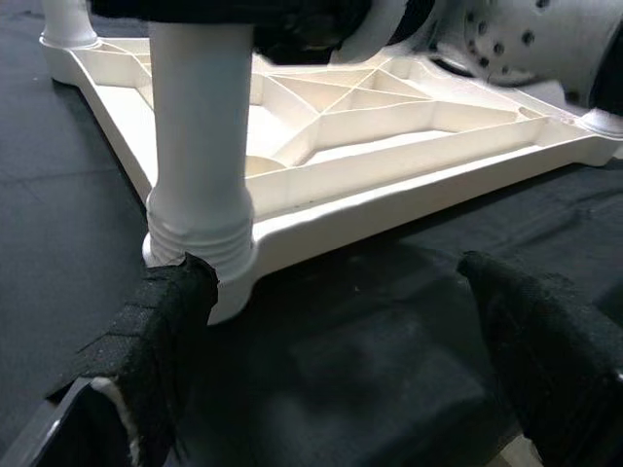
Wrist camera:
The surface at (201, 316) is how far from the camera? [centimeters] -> About 9.0 centimeters
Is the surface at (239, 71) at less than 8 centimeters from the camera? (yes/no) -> No
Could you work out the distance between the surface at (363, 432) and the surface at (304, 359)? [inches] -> About 1.7 inches
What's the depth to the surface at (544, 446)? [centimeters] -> About 7.1 centimeters
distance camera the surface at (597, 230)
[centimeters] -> About 32.4 centimeters
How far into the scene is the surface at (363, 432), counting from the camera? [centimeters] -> About 17.0 centimeters
